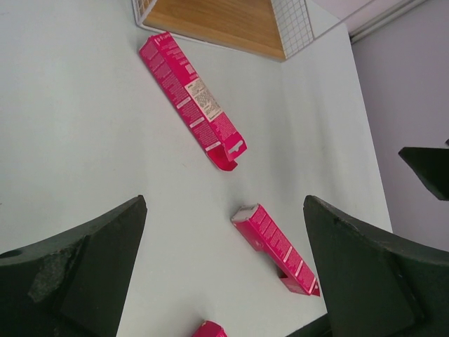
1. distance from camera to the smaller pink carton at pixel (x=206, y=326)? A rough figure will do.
Around 31 centimetres.
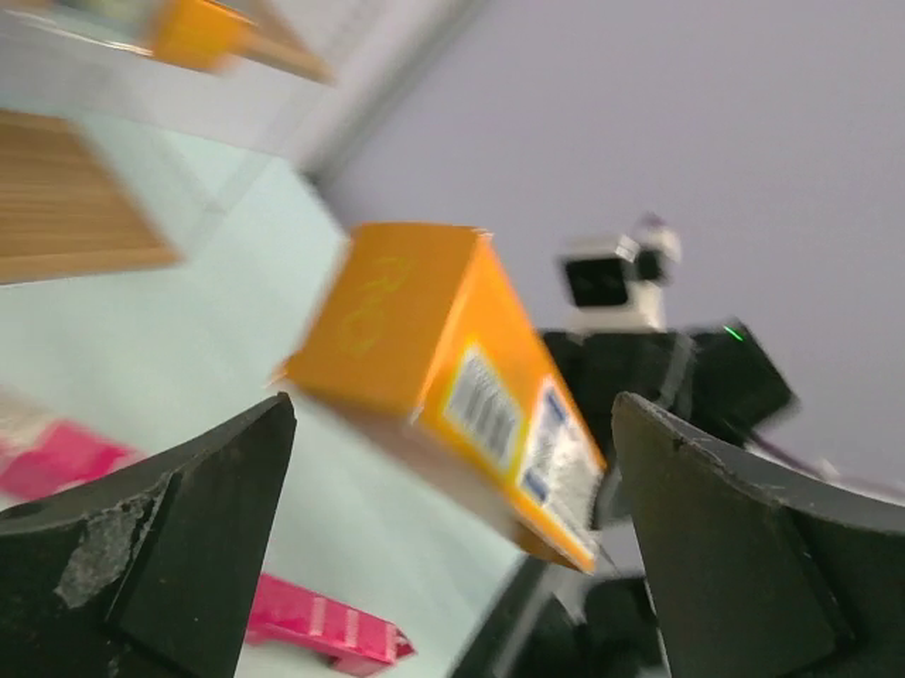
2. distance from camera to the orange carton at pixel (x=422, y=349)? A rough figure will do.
Around 12 centimetres.
